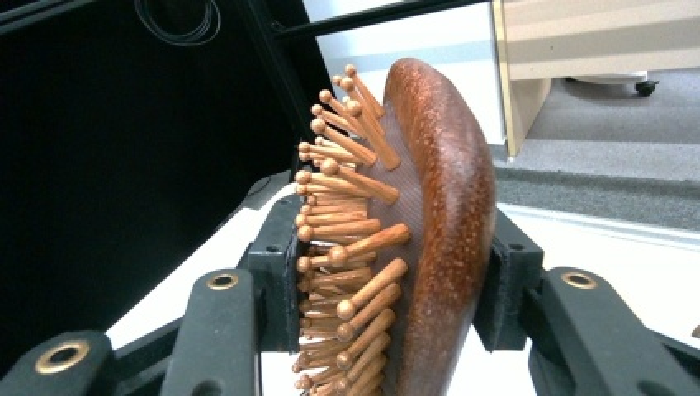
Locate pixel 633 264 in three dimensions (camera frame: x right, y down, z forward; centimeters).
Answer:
(24.6, 5.7, 30.6)

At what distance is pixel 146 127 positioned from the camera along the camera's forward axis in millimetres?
1220

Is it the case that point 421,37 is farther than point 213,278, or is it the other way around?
point 421,37

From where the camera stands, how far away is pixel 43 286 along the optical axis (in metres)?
1.061

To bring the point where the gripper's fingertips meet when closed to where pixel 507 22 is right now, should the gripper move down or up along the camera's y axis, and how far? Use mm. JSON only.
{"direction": "up", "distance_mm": 566}

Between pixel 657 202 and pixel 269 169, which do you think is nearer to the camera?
pixel 657 202

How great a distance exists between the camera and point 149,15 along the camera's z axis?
45.89 inches

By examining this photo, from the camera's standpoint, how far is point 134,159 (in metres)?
1.208

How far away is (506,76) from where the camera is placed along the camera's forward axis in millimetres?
1231

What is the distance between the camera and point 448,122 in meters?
0.073

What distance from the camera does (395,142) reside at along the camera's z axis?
98mm

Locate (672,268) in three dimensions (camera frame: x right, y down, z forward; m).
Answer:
(0.269, 0.058, 0.295)

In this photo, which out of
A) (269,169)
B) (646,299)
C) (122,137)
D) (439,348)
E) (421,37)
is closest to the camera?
(439,348)

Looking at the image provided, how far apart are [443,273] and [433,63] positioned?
138.9 centimetres

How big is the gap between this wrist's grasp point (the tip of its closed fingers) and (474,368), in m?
0.214

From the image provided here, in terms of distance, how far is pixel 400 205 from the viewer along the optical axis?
0.089 meters

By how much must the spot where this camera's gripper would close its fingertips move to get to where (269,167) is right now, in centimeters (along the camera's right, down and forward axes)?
(-37.8, -15.6, 157.7)

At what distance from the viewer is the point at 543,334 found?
7.3cm

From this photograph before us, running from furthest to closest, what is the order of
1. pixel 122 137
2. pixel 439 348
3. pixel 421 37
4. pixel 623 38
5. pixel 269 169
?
pixel 269 169, pixel 421 37, pixel 122 137, pixel 623 38, pixel 439 348

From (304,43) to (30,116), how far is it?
84.9 cm

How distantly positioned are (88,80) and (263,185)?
78.7 centimetres

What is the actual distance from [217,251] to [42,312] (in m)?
0.967

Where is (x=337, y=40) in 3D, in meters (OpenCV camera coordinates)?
(-0.044, -0.653, 1.472)

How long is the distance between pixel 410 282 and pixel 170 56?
1.419m

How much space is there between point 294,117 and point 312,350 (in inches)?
56.27

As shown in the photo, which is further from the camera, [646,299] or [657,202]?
[657,202]

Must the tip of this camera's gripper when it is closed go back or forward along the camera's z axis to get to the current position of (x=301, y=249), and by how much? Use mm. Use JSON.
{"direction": "back", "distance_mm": 23}
